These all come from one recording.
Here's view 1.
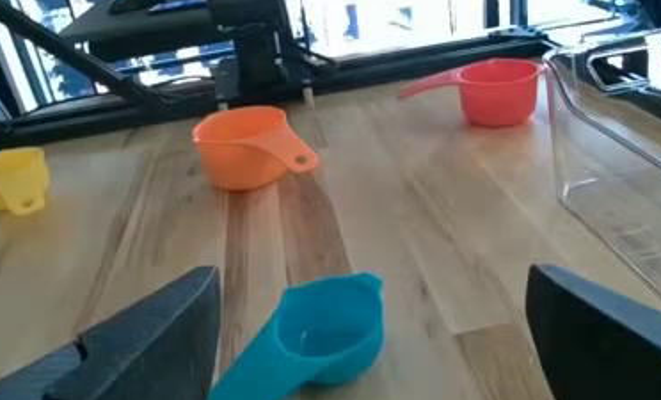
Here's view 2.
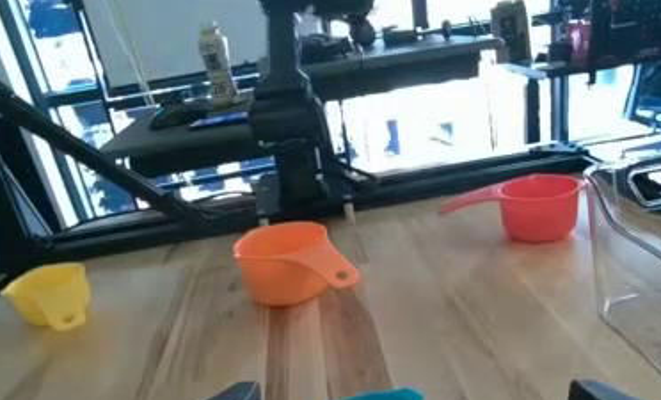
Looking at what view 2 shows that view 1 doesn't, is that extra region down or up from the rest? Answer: up
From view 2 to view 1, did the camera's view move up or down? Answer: down
